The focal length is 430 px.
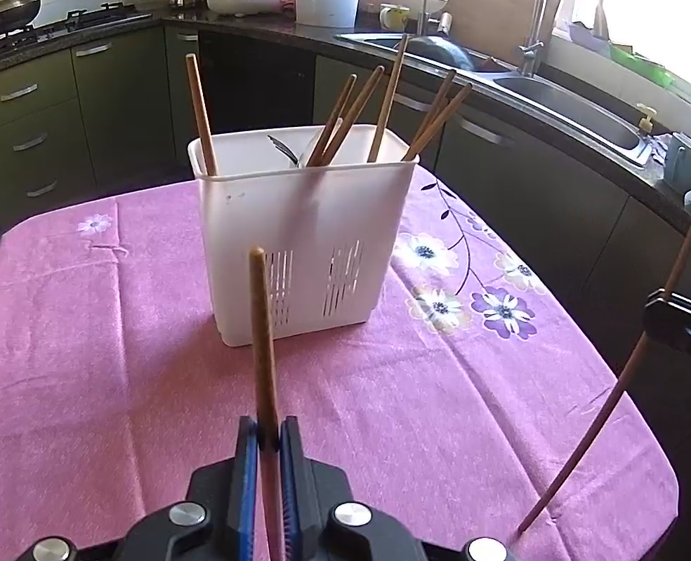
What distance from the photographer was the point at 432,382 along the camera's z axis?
13.40 inches

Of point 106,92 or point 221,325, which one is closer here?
point 221,325

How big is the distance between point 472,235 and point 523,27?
986 millimetres

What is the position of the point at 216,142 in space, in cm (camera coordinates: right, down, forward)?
(-8.3, -9.5, 27.3)

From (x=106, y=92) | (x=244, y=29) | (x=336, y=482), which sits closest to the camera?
(x=336, y=482)

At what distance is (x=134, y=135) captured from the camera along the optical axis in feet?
5.390

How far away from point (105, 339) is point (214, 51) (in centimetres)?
132.1

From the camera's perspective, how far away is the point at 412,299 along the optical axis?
0.409 meters

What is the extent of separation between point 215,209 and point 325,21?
1221 millimetres

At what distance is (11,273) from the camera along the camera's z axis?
364mm

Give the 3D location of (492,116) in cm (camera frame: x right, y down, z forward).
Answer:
(29.7, -32.1, 77.3)

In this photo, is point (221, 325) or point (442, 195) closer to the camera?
point (221, 325)

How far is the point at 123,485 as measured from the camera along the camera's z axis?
233 millimetres

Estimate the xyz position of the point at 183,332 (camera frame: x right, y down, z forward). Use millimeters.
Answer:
(-135, 42, 341)

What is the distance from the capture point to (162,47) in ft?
4.892

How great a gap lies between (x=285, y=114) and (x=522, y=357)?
1.073 metres

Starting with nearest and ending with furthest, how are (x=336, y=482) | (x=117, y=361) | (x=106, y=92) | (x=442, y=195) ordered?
1. (x=336, y=482)
2. (x=117, y=361)
3. (x=442, y=195)
4. (x=106, y=92)

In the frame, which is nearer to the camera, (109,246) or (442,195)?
(109,246)

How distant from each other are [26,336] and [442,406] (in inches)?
14.40

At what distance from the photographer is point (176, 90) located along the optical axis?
1.603m

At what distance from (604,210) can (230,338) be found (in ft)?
2.281

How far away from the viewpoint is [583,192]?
70.1cm

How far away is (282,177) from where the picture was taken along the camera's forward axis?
24.3cm
